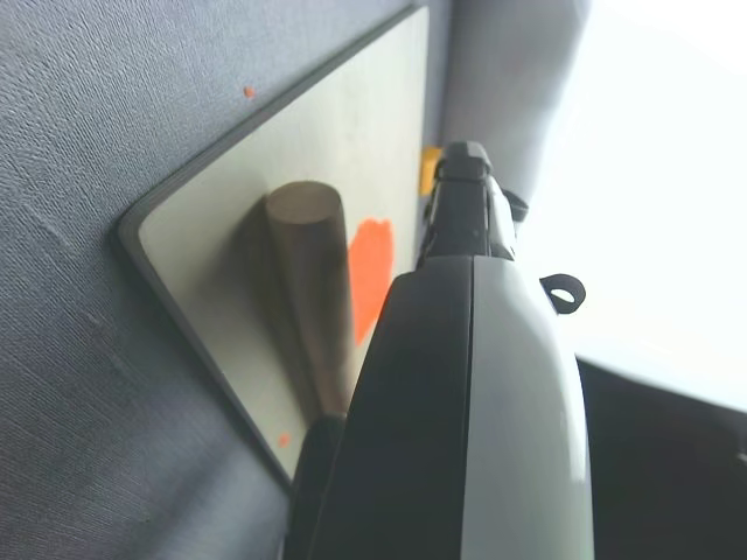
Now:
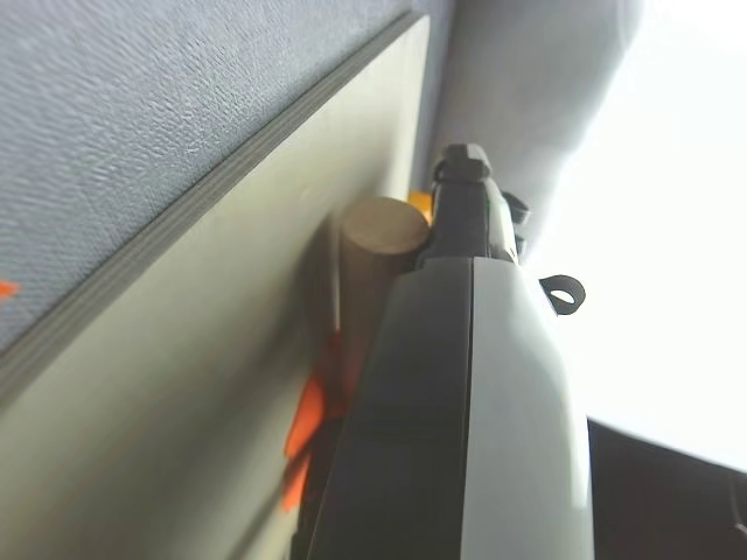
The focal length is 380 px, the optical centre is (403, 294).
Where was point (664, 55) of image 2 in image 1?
[616, 29]
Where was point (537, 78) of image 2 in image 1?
[521, 53]
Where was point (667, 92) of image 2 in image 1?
[623, 57]
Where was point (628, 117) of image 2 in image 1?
[595, 79]
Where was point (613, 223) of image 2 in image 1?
[595, 170]
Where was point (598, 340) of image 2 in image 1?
[595, 282]
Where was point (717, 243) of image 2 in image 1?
[684, 183]
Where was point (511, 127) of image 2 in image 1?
[504, 93]
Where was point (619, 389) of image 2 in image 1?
[619, 331]
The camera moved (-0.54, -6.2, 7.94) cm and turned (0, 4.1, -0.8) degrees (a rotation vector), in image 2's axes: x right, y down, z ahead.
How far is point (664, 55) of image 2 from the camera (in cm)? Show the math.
In image 1: (616, 29)
Lens distortion: too large to triangulate
Depth by eye ~ 20.9 cm
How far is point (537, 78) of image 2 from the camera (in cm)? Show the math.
In image 1: (521, 53)
Lens distortion: small
With the camera's turn undone = (521, 53) rotated by (0, -4.1, 0.8) degrees = (495, 59)
Disparity in x = 495 - 537 = -42 px
Pixels from centre = 495 - 403 = 92 px
Depth = (focal length * move right - pixels from centre * move ahead) / disparity = (380 * (-0.54) - 92 * 7.94) / (-42) = (-205.2 - 730.48) / (-42) = -935.68 / (-42) = 22.3 cm
